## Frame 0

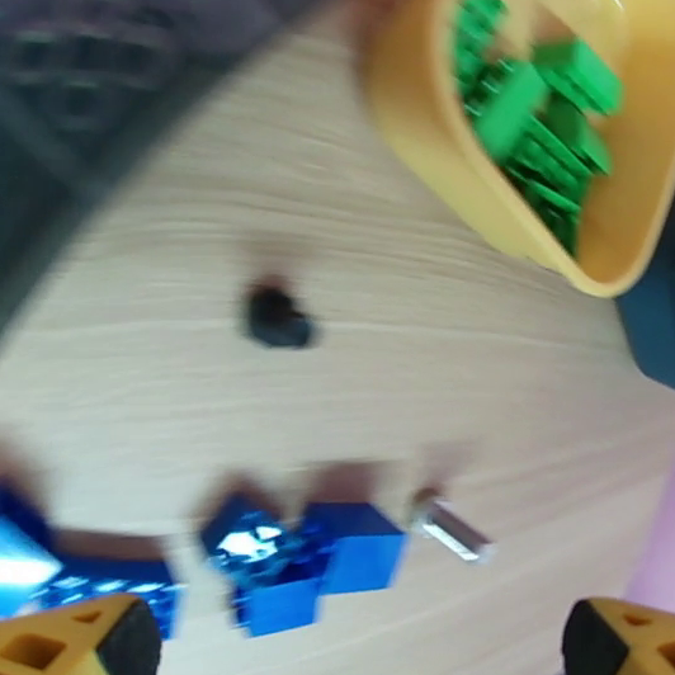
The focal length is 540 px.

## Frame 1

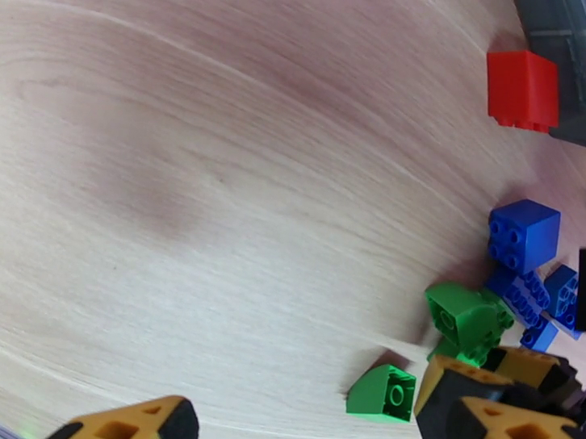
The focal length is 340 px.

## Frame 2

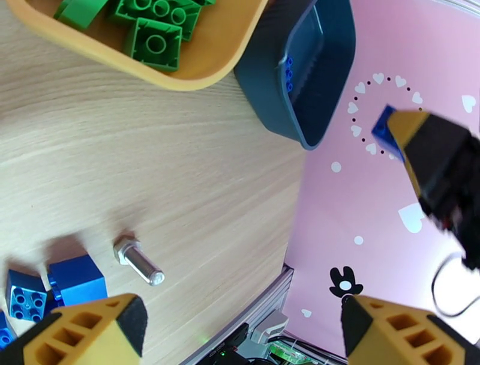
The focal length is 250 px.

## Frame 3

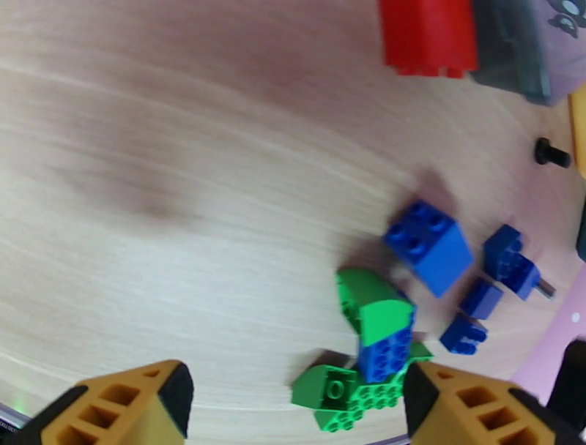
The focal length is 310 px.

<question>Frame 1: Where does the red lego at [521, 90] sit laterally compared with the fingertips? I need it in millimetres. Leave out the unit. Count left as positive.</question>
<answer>-102</answer>
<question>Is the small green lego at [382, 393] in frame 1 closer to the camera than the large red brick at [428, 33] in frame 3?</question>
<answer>no</answer>
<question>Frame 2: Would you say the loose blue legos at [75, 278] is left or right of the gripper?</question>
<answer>left</answer>
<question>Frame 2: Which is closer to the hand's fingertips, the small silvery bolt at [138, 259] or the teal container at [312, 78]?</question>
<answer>small silvery bolt</answer>
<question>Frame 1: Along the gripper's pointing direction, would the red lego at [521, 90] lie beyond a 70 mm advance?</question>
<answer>yes</answer>
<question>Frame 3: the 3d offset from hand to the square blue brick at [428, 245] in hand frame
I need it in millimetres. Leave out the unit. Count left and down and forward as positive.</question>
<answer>[-62, -13, +62]</answer>
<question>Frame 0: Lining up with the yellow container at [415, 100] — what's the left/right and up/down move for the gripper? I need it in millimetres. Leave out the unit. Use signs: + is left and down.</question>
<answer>[-18, -90]</answer>
